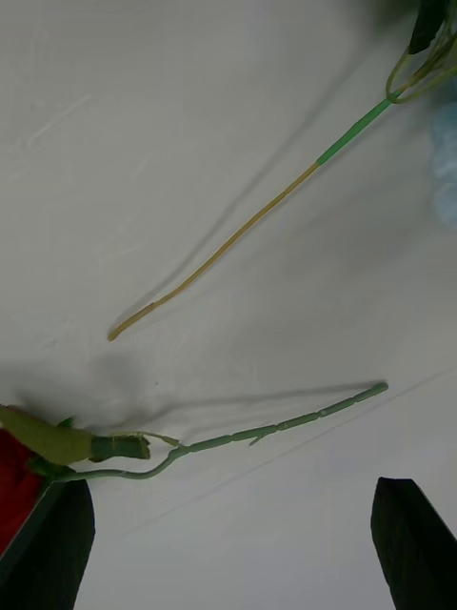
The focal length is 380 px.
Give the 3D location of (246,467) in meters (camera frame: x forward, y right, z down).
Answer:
(0.301, 0.018, 0.130)

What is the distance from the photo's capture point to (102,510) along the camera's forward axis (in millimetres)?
295

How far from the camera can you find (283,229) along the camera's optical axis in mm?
223

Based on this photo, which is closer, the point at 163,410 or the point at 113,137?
the point at 113,137

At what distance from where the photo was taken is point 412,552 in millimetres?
80

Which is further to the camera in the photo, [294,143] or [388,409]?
[388,409]

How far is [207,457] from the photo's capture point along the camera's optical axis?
28.9cm

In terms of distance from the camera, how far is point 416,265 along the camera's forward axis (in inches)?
9.81

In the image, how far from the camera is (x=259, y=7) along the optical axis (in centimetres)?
17.6

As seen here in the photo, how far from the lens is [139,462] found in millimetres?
280

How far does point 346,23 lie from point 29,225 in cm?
19.2

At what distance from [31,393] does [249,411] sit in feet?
0.491

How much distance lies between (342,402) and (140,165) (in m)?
0.221

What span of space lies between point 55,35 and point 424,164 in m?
0.206

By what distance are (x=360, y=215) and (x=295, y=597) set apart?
40.2cm

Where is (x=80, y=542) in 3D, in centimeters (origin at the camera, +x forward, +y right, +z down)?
(9.2, -3.6, 5.9)

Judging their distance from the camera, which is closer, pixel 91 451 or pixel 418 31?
pixel 418 31

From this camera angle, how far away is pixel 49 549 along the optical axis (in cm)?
7.9

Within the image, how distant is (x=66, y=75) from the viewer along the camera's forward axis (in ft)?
0.571

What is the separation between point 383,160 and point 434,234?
0.210 feet

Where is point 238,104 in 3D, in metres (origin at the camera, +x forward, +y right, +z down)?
(0.191, 0.008, -0.104)
